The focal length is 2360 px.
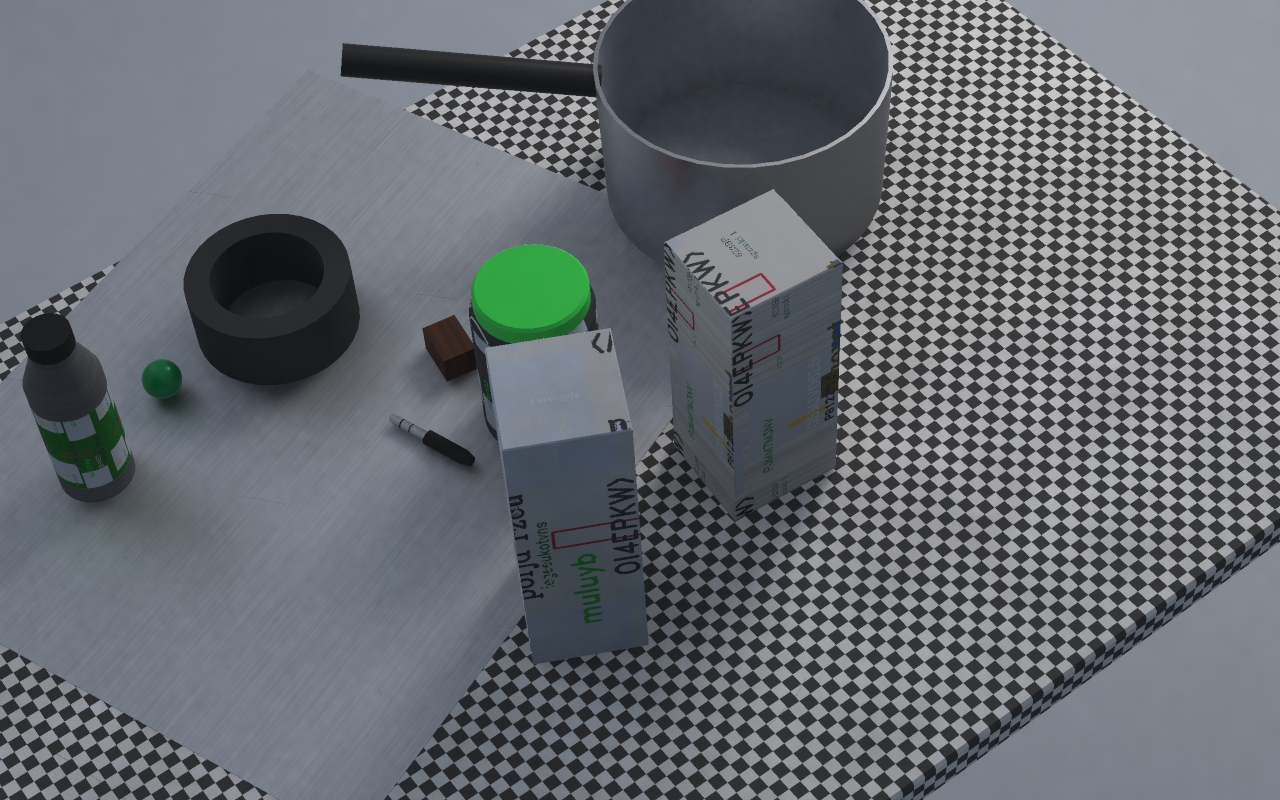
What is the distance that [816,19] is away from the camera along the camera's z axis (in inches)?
64.81

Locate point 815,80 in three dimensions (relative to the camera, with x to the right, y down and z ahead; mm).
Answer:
(126, -229, 1689)

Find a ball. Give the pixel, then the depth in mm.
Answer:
[161, 378], 1537 mm

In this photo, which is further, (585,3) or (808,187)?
(585,3)

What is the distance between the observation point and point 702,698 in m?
1.40

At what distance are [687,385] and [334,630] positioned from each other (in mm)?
262

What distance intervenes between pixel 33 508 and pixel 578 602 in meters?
0.38

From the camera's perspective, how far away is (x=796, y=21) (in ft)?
5.44

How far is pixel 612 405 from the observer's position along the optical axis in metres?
1.27

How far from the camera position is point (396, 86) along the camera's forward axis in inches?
105.89

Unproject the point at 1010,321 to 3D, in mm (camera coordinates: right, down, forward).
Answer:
(246, -52, 1567)

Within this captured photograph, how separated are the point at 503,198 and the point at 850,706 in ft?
1.56

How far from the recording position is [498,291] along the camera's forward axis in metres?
1.44

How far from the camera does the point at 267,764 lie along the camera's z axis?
137.9 cm

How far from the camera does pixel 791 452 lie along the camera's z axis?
145.5 cm

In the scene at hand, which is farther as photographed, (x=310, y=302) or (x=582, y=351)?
(x=310, y=302)

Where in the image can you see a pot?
(711, 108)

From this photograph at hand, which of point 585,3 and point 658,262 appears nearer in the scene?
point 658,262

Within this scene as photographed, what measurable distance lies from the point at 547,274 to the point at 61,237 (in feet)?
4.15
